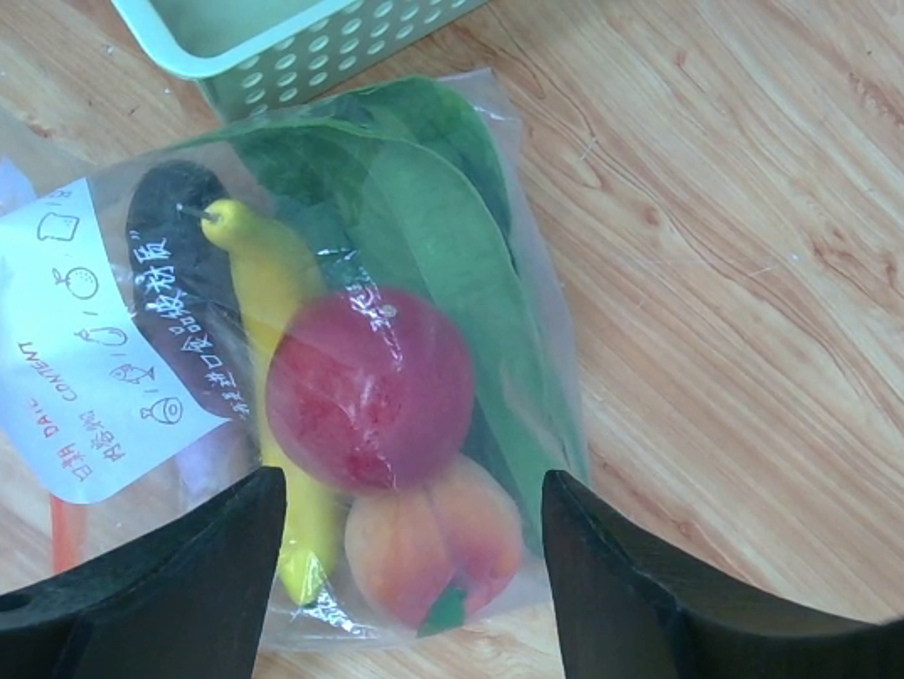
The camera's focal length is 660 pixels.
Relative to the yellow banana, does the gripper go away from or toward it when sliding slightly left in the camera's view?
Toward.
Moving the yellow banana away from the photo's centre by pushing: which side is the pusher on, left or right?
Right.
